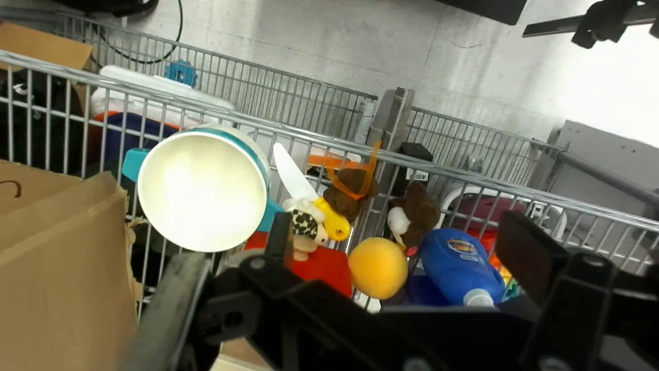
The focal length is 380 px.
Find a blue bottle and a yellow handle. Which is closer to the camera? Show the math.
Blue bottle: at (467, 280), depth ~ 36.2 cm
Yellow handle: at (337, 225), depth ~ 42.4 cm
Compare the depths: 36.2 < 42.4
Answer: blue bottle
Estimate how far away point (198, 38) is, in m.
1.07
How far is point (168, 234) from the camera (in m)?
0.38
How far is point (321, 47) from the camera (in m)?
1.07
